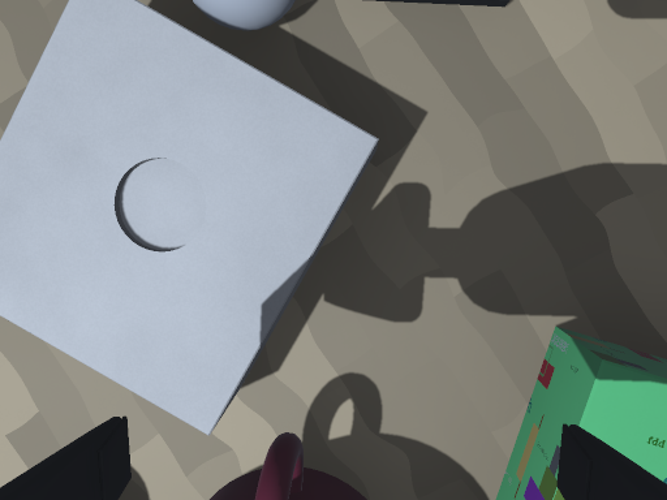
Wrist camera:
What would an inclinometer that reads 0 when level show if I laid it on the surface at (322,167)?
0°.

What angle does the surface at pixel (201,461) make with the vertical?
90°.

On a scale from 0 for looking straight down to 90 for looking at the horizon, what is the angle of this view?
6°.

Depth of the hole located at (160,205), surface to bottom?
4 mm.

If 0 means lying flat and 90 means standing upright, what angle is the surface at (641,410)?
0°.

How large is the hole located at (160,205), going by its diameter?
30 mm.

